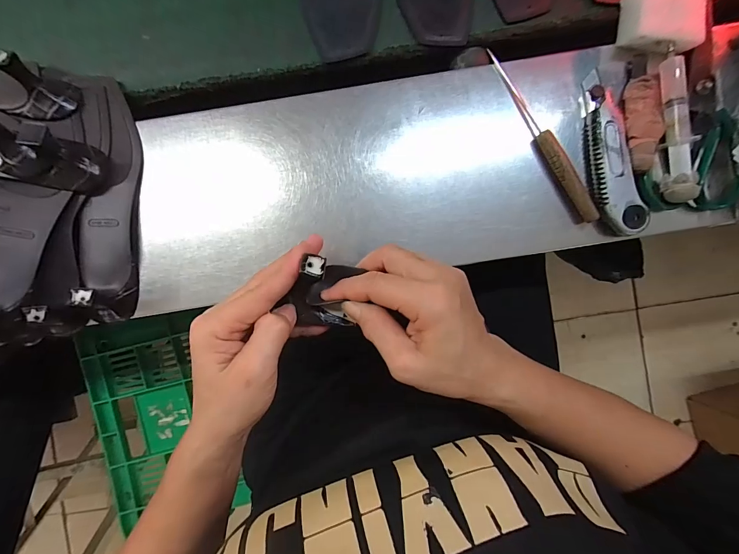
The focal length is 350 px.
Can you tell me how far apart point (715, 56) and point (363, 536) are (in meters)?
0.540

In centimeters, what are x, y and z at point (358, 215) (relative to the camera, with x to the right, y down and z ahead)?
(-1.1, -6.3, 35.6)

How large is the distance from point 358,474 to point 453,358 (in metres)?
0.093

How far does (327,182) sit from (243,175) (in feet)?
0.279

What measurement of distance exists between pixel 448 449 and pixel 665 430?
0.185 meters

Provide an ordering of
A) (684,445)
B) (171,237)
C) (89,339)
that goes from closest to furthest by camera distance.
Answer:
(684,445), (171,237), (89,339)

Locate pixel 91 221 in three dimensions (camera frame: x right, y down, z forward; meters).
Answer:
(-0.271, -0.054, 0.338)

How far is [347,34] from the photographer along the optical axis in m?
0.369

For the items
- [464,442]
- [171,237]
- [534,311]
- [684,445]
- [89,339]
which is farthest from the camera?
[89,339]

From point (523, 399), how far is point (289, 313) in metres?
0.173

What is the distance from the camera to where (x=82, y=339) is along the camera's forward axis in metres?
0.568

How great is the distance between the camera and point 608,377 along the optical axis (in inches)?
49.71

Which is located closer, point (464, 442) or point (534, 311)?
point (464, 442)

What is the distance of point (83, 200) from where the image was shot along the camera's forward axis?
336mm

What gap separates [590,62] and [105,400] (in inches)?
32.22

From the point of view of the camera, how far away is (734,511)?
211 mm

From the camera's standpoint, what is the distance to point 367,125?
0.353 metres

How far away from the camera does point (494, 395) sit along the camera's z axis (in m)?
0.228

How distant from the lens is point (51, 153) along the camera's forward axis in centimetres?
30.9

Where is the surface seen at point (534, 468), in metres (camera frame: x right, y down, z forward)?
(0.096, 0.111, 0.200)

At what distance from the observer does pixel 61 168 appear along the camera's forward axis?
0.316 metres

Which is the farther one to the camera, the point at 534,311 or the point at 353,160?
the point at 534,311
